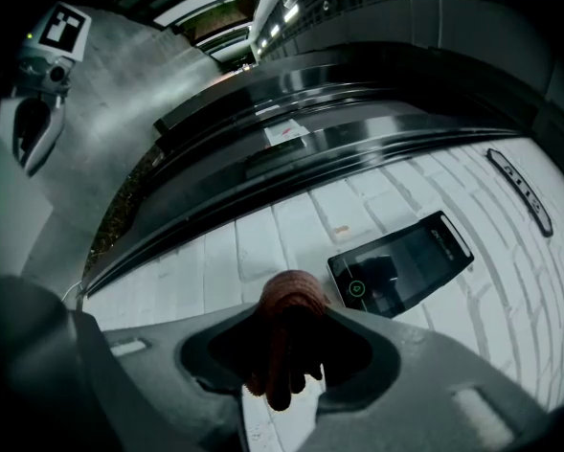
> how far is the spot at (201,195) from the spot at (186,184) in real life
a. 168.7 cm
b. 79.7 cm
b
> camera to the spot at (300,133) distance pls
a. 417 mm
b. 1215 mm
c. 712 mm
c
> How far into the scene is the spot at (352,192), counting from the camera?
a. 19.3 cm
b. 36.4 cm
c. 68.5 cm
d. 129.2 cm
a
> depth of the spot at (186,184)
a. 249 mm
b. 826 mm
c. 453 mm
b
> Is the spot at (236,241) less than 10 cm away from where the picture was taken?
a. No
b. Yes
a
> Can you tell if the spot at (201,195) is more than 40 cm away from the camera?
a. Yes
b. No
b
